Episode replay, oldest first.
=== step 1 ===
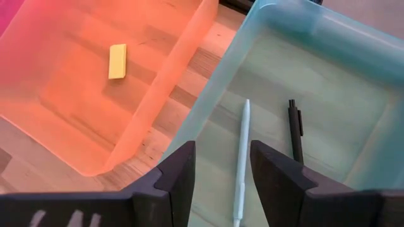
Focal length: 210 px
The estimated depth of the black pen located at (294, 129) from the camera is 0.233m.
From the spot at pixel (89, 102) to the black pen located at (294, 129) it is 0.264m.
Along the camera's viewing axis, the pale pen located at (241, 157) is 0.239m out.
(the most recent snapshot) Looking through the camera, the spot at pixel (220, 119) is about 0.251m away.
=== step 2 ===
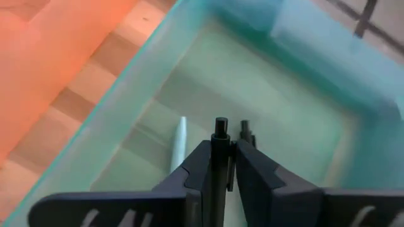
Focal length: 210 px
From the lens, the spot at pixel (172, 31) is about 0.132m away.
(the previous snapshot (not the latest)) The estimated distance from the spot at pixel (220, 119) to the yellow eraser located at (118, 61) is 0.154m.
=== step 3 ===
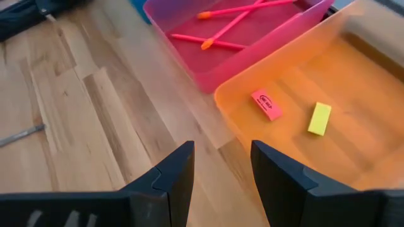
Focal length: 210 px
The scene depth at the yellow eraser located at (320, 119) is 0.276m.
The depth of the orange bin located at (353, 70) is 0.306m.
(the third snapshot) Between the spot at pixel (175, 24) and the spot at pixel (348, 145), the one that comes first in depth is the spot at pixel (348, 145).
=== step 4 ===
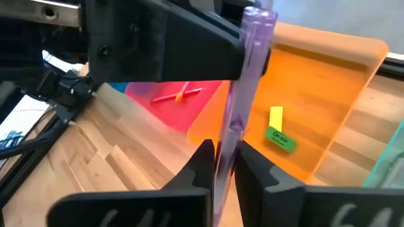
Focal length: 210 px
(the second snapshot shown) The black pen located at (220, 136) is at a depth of 0.103m.
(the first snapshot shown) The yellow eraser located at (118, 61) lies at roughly 0.269m from the camera.
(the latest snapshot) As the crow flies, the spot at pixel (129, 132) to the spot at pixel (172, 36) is 0.444m.
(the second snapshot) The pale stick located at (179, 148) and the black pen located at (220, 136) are 0.068m apart.
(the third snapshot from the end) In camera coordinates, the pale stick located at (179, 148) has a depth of 0.162m.
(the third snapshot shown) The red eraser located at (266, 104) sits 0.295m from the camera.
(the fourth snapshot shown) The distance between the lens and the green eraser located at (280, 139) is 0.319m.
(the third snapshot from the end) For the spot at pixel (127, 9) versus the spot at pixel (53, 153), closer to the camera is the spot at pixel (53, 153).
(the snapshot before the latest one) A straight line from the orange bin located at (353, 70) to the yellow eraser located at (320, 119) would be 0.105m long.
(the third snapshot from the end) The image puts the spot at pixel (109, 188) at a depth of 0.148m.
